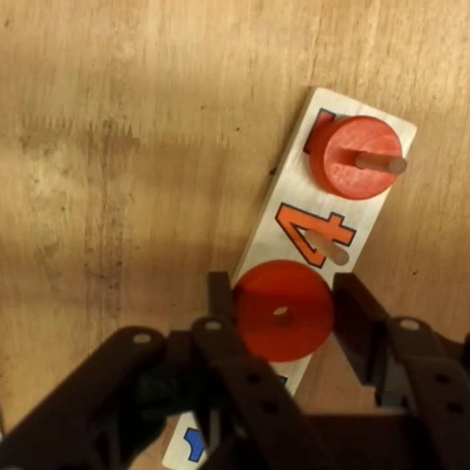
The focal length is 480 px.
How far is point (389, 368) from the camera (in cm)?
11.7
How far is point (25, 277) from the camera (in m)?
0.249
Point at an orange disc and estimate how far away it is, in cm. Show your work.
Position in the image: (282, 301)
Opposite edges: (278, 259), (290, 360)
Apparent span = √((290 − 278)² + (360 − 259)²) = 102 px
Real span ≈ 3.5 cm
Depth = focal length × real span / apparent span = 480 × 3.5 / 102 = 16.5 cm
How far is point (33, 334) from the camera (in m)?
0.256
